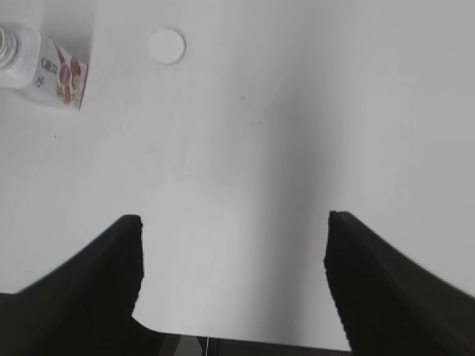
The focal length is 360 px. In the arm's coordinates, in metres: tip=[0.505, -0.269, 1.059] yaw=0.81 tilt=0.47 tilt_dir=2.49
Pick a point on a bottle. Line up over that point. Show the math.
Bottle: pixel (41, 67)
Going straight down, the gripper lands at: (245, 199)
Error right in the image ≈ -0.174 m
Error up in the image ≈ 0.119 m
Image right, in the arm's axes = (cos(yaw), sin(yaw)) = (cos(0.81), sin(0.81)) = (0.689, 0.724)
Image up, in the arm's axes = (-sin(yaw), cos(yaw)) = (-0.724, 0.689)
Move = error right · image right + error up · image up = -0.174 · (0.689, 0.724) + 0.119 · (-0.724, 0.689) = (-0.206, -0.044) m
Goal = tip + move = (0.505, -0.269) + (-0.206, -0.044) = (0.299, -0.313) m
Distance to move = √((-0.206)² + (-0.044)²) = 0.211 m
Lined up before moving (within 0.02 m)? 0.211 ≥ 0.02, so no
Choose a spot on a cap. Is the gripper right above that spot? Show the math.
Cap: pixel (167, 46)
Going straight down, the gripper lands at: (245, 199)
Error right in the image ≈ -0.084 m
Error up in the image ≈ 0.168 m
Image right, in the arm's axes = (cos(yaw), sin(yaw)) = (cos(0.81), sin(0.81)) = (0.689, 0.724)
Image up, in the arm's axes = (-sin(yaw), cos(yaw)) = (-0.724, 0.689)
Move = error right · image right + error up · image up = -0.084 · (0.689, 0.724) + 0.168 · (-0.724, 0.689) = (-0.180, 0.055) m
Goal = tip + move = (0.505, -0.269) + (-0.180, 0.055) = (0.325, -0.214) m
Distance to move = √((-0.180)² + 0.055²) = 0.188 m
Lined up (within 0.02 m)? 0.188 ≥ 0.02, so no
